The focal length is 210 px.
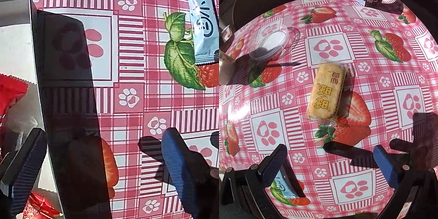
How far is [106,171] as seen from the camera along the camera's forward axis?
0.677ft

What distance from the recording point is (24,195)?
0.083 meters

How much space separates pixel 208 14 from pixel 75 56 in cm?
14.4

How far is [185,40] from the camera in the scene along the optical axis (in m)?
0.205

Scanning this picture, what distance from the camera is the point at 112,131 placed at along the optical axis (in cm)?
20.3

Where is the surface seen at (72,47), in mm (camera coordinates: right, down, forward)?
(-33, -55, 187)

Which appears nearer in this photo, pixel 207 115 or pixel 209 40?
pixel 209 40

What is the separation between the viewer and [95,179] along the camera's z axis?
205mm

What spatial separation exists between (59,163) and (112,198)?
6.6 centimetres

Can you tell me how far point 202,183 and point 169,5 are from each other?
0.610ft

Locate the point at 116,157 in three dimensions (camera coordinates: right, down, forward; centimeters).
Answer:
(0.7, 4.7, 20.6)

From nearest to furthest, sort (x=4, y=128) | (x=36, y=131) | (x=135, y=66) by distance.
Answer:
1. (x=36, y=131)
2. (x=4, y=128)
3. (x=135, y=66)

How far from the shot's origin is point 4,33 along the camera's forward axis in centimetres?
17.1

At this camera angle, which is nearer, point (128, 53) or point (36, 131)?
point (36, 131)

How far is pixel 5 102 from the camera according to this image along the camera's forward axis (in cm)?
16.2

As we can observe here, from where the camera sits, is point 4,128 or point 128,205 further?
point 128,205

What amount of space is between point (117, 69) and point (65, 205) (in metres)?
0.147

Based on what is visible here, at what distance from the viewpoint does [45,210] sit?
6.84 inches

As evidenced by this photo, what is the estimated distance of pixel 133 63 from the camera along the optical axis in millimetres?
199

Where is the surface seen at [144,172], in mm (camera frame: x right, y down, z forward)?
(35, 65, 213)

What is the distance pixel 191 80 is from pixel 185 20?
0.064 meters

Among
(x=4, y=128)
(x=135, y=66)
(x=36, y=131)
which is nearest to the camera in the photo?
(x=36, y=131)

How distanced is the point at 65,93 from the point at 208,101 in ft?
0.491
